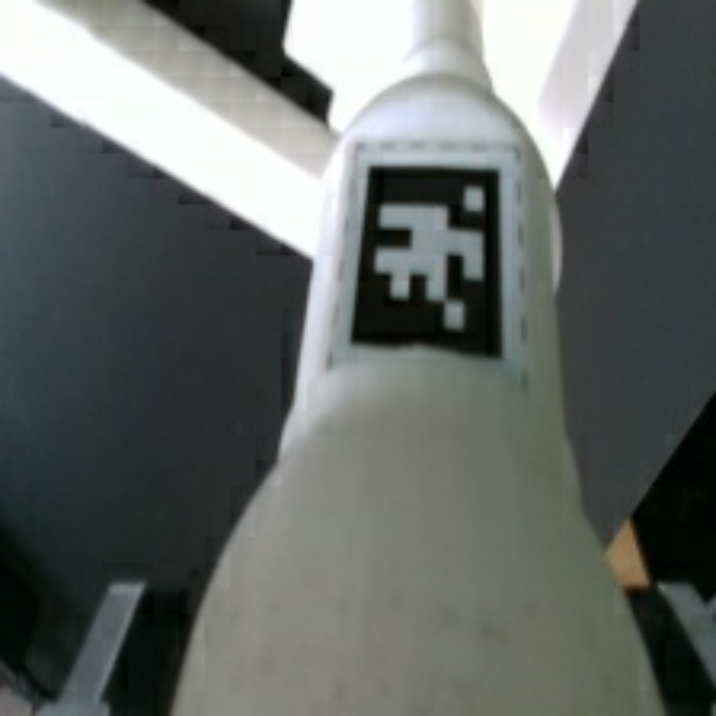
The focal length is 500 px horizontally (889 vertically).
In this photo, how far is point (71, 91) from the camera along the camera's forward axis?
7.13 inches

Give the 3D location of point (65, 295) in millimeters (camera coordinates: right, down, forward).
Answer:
(-146, -16, 249)

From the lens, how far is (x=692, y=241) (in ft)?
0.811

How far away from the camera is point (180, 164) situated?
193 mm

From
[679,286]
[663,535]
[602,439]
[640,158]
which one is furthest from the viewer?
[663,535]

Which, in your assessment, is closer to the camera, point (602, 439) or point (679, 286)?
point (679, 286)

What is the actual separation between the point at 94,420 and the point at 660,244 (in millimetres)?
299

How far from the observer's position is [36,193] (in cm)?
22.8

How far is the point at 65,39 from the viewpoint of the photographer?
0.174 metres

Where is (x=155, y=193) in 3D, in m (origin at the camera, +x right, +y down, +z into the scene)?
(-0.095, -0.041, 0.230)

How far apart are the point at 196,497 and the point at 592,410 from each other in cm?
23.3

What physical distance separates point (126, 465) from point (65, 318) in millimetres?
61

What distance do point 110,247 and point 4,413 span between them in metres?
0.095

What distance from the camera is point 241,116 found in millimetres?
194

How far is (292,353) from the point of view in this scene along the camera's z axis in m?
0.266

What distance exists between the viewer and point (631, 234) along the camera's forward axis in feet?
0.803

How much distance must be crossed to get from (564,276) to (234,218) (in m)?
0.162

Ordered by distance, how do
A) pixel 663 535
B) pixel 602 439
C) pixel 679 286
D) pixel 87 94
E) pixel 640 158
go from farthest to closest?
pixel 663 535 → pixel 602 439 → pixel 679 286 → pixel 640 158 → pixel 87 94

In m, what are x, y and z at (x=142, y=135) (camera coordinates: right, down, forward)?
(-0.082, -0.045, 0.188)

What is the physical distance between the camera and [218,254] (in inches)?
9.57

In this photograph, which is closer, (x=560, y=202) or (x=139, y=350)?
(x=560, y=202)

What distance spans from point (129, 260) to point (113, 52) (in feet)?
0.255

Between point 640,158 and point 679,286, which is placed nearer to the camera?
point 640,158
